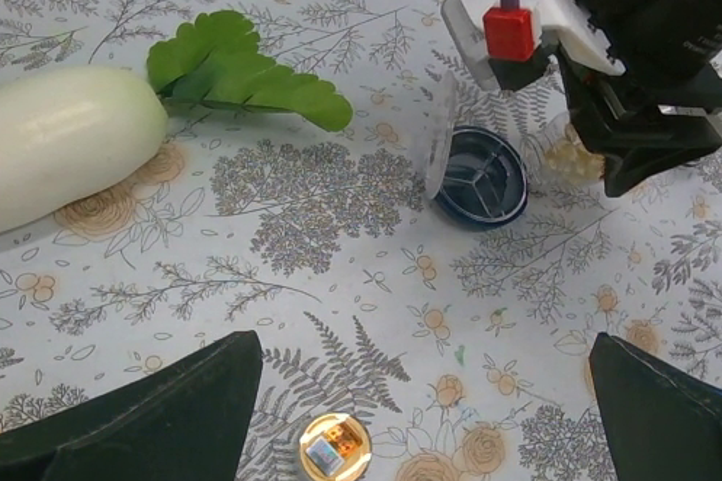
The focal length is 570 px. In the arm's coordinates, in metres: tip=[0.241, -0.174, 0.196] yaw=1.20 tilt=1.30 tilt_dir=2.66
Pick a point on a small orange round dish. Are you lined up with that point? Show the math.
Small orange round dish: at (334, 443)
Where the gripper would land, going straight down: (309, 430)
Offset right in the image ≈ 0.013 m
Offset up in the image ≈ -0.006 m
Image right, in the arm's axes = (cos(yaw), sin(yaw)) = (cos(1.20), sin(1.20)) = (0.362, 0.932)
Image up, in the arm's axes = (-sin(yaw), cos(yaw)) = (-0.932, 0.362)
Move = offset right * image right + offset up * image up = 0.013 * (0.362, 0.932) + (-0.006) * (-0.932, 0.362) = (0.010, 0.010) m
Target = tip + move = (0.241, -0.174) + (0.010, 0.010) = (0.251, -0.164) m
Length of the move = sqrt(0.010^2 + 0.010^2) = 0.014 m
Lined up (within 0.02 m)? 0.014 < 0.02, so yes
